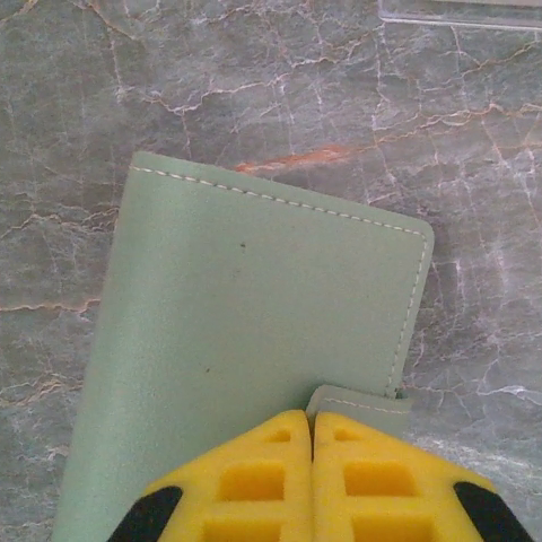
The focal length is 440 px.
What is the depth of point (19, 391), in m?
0.187
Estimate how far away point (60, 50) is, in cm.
17.0
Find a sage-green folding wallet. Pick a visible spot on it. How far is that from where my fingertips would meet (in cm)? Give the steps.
Where the fingertips would meet: pixel (314, 433), depth ≈ 9.3 cm
Sage-green folding wallet: pixel (256, 294), depth ≈ 9.8 cm
Forward = object depth − fingertip depth = 9.8 − 9.3 = 0.5 cm
Right of the fingertips ≈ -1.3 cm
Down from the fingertips ≈ -2.9 cm
Distance = √(forward² + right² + down²) = √(0.5² + (-1.3)² + (-2.9)²) = 3.2 cm
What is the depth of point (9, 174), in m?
0.179
